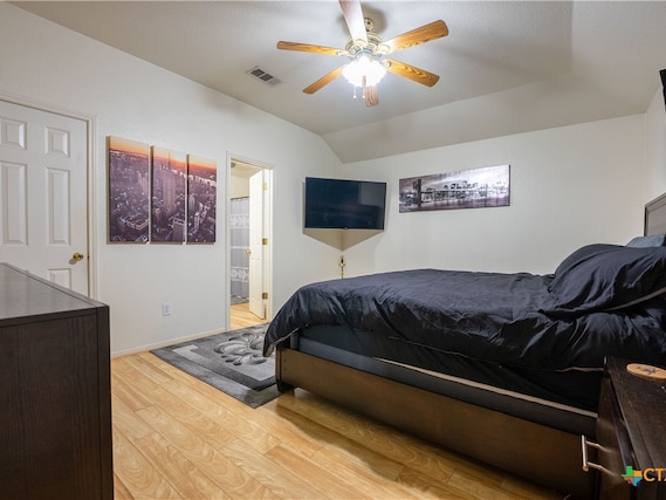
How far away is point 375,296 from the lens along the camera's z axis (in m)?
1.76

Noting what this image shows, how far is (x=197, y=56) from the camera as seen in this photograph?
9.32ft

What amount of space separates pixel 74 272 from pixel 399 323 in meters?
2.68

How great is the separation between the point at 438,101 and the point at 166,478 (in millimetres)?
3908

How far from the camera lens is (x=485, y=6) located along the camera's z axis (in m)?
2.06

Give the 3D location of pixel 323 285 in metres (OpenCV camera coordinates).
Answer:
(-0.06, 0.24, 2.08)

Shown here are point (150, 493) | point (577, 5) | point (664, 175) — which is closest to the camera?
point (150, 493)

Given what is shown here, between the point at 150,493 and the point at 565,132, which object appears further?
the point at 565,132

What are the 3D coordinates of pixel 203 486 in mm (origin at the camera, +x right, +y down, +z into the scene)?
(-565, 1035, 1378)

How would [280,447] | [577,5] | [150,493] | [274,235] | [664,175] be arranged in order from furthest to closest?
1. [274,235]
2. [664,175]
3. [577,5]
4. [280,447]
5. [150,493]

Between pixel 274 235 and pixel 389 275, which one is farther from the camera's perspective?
pixel 274 235

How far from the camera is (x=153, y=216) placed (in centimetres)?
304

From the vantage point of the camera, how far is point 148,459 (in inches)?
61.4

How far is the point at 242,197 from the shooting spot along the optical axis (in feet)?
19.3

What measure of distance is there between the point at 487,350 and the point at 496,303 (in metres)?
0.33

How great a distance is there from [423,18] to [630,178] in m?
2.63

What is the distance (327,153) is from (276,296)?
93.5 inches

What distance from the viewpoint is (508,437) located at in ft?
4.26

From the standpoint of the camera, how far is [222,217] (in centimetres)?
357

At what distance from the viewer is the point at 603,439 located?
852 mm

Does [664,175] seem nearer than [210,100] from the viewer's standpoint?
Yes

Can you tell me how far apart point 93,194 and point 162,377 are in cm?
163

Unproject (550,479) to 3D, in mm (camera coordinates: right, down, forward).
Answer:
(888, 934, 1211)
